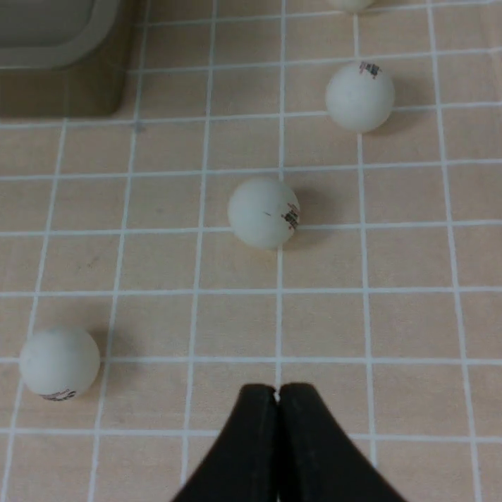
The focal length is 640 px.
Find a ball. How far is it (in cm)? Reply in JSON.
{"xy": [359, 96], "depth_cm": 35.7}
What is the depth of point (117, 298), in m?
0.37
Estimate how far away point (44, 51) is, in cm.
32.5
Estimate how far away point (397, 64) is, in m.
0.40
